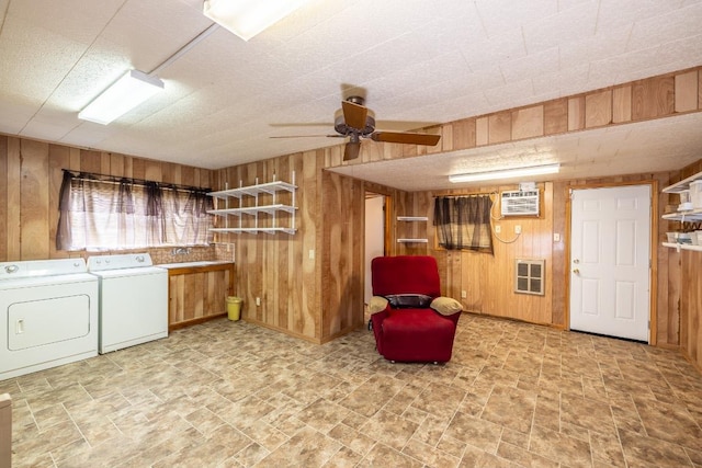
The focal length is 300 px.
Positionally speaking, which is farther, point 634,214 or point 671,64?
point 634,214

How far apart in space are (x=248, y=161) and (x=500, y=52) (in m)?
3.69

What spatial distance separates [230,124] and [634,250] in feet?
16.6

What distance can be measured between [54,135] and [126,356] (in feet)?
8.41

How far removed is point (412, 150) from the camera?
9.75 ft

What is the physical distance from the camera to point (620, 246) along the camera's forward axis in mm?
3961

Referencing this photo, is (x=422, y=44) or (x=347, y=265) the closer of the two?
(x=422, y=44)

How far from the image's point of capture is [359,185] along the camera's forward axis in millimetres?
4418

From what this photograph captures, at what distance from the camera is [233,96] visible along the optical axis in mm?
2326

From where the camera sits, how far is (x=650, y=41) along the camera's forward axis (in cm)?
159

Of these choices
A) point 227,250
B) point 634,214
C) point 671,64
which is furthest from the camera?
point 227,250

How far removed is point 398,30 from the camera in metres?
1.53

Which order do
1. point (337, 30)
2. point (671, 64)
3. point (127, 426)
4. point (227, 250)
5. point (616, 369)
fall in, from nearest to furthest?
1. point (337, 30)
2. point (671, 64)
3. point (127, 426)
4. point (616, 369)
5. point (227, 250)

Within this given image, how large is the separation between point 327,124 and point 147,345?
3416 millimetres

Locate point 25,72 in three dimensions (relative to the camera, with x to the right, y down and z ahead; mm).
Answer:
(-2134, -1058, 1985)

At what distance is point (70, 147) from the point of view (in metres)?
3.73

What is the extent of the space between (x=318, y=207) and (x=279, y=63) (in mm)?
2073

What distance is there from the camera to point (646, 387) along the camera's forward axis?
8.96 ft

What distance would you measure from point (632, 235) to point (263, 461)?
15.8ft

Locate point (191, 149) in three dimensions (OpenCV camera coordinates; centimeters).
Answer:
(-203, -107, 384)

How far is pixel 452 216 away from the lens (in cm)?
524

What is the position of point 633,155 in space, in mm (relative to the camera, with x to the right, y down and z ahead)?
(2752, -769, 2947)

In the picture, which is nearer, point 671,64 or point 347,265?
point 671,64
